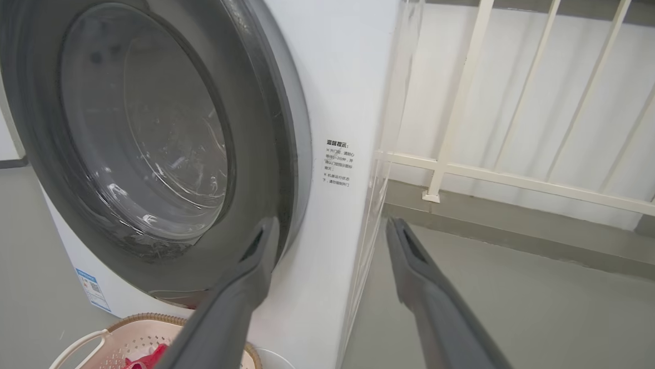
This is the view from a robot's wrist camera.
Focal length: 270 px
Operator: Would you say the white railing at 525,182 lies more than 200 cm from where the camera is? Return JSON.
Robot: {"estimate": false}
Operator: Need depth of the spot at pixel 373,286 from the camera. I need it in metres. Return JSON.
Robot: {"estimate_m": 0.792}
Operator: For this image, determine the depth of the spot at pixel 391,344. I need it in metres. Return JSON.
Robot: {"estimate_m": 0.627}
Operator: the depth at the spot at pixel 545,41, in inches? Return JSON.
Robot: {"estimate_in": 35.1}
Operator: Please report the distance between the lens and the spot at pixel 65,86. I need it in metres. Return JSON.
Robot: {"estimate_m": 0.384}
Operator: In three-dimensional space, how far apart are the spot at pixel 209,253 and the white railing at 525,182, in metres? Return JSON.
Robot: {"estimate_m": 1.191}
